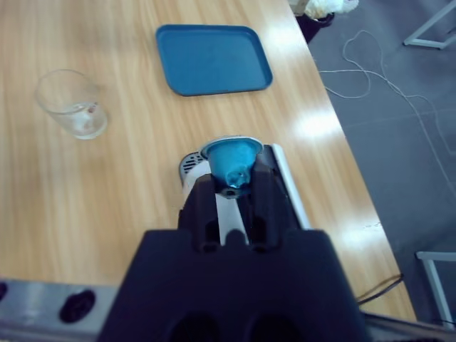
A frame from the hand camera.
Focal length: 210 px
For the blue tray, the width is 0.239 m.
